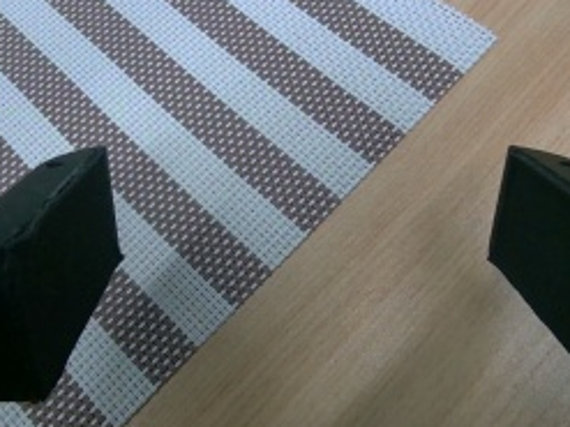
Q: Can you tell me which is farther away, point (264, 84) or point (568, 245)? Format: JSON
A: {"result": "point (264, 84)"}
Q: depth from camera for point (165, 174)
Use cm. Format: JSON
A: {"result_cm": 11.8}
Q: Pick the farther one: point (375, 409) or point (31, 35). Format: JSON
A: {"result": "point (31, 35)"}
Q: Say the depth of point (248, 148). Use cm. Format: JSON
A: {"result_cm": 11.9}
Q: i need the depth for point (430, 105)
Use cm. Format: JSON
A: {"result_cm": 12.1}
